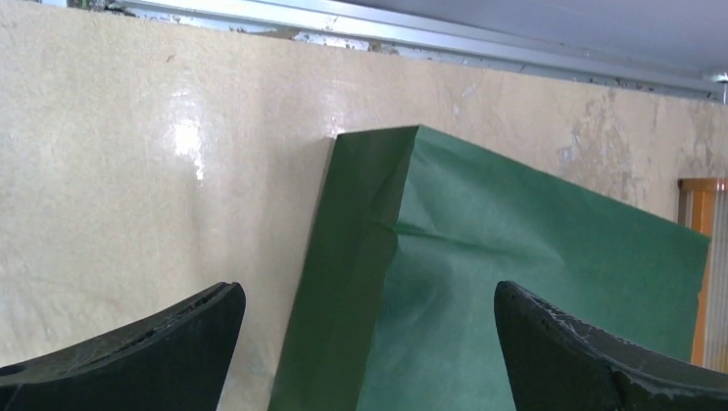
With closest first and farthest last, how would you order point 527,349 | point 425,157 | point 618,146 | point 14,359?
point 527,349
point 425,157
point 14,359
point 618,146

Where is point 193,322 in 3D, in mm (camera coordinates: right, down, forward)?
(-44, 31, 111)

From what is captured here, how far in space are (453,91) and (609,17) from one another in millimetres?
137

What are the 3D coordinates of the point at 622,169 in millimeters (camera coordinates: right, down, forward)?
(218, -30, 343)

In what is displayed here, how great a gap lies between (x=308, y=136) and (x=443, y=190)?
0.095 m

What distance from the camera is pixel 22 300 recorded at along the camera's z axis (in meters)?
0.183

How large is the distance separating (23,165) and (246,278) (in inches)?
4.10

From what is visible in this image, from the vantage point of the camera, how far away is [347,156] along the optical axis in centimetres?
21.2

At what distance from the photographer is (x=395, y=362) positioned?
0.158 metres

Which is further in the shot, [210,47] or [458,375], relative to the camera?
[210,47]

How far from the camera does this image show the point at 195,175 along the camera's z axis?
0.208 metres

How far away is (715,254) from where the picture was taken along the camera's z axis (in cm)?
40.3

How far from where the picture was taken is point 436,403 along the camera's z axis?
0.539ft

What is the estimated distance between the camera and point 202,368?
11.6 cm

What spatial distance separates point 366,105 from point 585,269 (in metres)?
0.145

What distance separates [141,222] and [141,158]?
3.0cm

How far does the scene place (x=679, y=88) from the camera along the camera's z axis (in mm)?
405

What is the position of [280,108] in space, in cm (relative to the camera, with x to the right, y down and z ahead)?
(-4.3, -5.0, 22.4)

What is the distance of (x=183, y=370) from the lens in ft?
0.348

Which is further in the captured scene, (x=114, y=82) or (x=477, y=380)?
(x=114, y=82)

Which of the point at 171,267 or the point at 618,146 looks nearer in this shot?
the point at 171,267

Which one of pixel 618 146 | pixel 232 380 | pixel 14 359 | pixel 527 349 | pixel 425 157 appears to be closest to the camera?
pixel 527 349

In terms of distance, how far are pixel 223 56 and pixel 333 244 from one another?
4.18 inches
